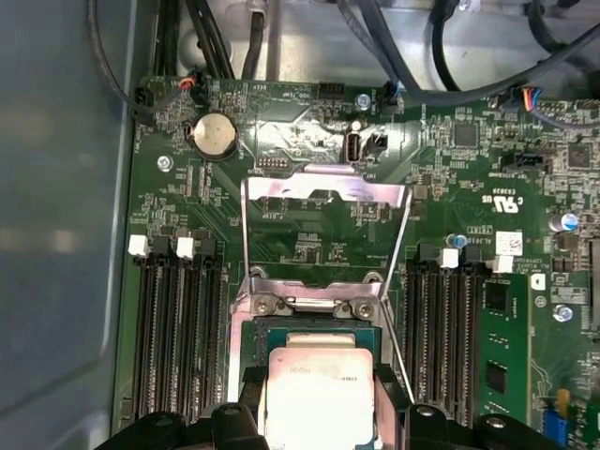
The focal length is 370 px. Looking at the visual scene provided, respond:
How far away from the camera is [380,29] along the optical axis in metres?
0.135

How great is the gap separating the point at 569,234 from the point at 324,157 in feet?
0.412

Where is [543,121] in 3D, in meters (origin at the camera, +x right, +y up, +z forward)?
(0.123, 0.054, 0.185)

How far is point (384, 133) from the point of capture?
18.3 centimetres

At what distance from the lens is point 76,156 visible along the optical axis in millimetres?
137

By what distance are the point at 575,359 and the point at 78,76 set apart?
248 millimetres

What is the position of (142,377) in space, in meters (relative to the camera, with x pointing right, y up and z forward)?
(-0.071, -0.068, 0.169)

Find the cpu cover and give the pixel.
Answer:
(323, 186)

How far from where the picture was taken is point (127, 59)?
0.171 metres

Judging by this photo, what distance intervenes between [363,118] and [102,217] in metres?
0.128

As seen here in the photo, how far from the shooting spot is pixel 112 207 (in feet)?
0.550

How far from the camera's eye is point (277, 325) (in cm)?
15.7

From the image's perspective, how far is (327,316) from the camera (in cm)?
16.8

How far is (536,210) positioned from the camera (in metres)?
0.182

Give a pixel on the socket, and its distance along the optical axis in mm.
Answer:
(314, 323), 160 mm

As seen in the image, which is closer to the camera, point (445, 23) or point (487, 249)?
point (487, 249)

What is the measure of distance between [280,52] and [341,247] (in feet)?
0.360

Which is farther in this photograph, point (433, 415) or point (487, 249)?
point (487, 249)

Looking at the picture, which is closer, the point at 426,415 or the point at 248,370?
the point at 426,415
